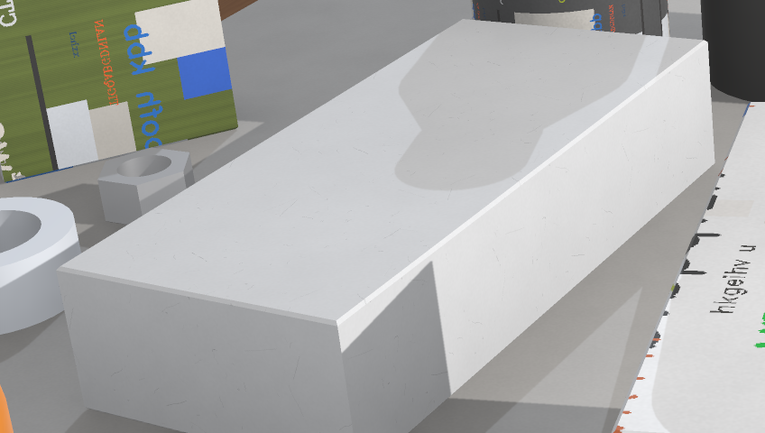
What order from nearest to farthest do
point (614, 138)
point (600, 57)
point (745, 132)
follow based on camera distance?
point (745, 132) < point (614, 138) < point (600, 57)

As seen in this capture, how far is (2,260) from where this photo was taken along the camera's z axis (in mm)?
511

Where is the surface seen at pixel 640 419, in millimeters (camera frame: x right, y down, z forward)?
(38, 30, 286)

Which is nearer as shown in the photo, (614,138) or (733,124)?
(614,138)

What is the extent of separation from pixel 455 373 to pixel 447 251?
30 millimetres

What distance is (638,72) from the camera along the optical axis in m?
0.526

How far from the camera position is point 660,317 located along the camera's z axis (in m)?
0.315

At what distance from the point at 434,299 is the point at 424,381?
0.74 inches

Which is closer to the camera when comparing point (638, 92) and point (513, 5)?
point (638, 92)

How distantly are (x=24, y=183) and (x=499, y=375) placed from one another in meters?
0.213

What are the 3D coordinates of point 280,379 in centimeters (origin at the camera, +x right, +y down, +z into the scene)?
(-2.2, 3.6, 42.6)

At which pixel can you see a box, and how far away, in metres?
[390, 234], 0.448 metres

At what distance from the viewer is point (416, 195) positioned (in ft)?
1.532

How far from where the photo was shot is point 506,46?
1.833 feet

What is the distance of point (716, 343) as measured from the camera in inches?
11.97

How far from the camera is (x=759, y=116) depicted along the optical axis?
38.8 centimetres

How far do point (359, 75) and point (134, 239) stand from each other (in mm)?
218

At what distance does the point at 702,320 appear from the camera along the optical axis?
311 mm
